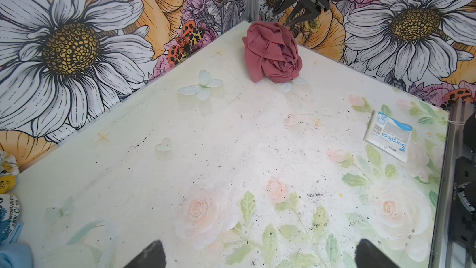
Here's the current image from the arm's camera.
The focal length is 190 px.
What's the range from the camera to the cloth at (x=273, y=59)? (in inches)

20.3

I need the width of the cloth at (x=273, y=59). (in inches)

5.8

